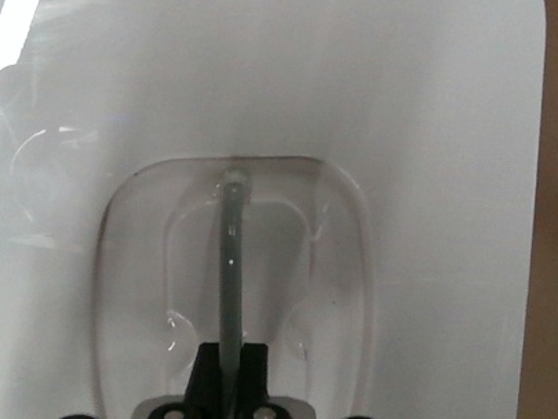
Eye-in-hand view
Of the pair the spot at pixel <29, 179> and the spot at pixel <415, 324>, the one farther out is the spot at pixel <415, 324>.
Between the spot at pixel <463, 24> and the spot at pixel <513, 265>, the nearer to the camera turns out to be the spot at pixel <463, 24>.
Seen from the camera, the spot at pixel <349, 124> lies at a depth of 0.189 metres.
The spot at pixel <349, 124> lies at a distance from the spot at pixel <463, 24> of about 0.051 metres.
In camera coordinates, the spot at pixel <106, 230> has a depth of 0.184 metres.
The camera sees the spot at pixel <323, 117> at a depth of 0.188 metres.
